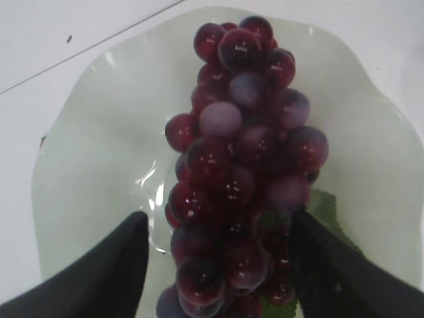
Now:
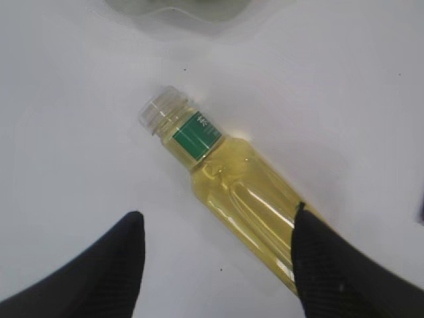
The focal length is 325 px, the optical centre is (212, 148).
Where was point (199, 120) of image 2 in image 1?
out of view
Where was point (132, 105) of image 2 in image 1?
out of view
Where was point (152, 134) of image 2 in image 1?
out of view
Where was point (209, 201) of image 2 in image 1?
out of view
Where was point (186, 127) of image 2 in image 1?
out of view
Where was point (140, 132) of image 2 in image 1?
out of view
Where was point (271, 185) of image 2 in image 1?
out of view
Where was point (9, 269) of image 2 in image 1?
out of view
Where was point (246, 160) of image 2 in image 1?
out of view
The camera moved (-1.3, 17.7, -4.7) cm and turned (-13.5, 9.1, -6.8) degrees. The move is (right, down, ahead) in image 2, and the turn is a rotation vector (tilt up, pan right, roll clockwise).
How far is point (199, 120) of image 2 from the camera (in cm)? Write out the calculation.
Same point in image 1: out of view, so can't triangulate
Depth by eye ≈ 25.6 cm
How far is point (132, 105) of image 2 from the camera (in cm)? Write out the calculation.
Same point in image 1: out of view, so can't triangulate
Depth by eye ≈ 29.1 cm
